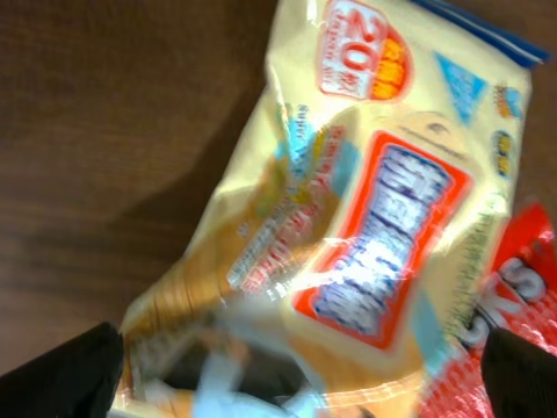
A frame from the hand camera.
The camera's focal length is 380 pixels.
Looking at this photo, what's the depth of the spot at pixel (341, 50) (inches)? 5.8 inches
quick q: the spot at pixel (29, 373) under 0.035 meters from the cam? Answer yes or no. No
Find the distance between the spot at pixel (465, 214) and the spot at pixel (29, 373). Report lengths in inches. 5.9 inches
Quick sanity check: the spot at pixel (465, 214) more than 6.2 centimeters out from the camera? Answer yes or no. Yes
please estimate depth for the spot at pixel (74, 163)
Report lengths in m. 0.163 meters
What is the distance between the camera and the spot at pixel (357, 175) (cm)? 14.4 centimeters
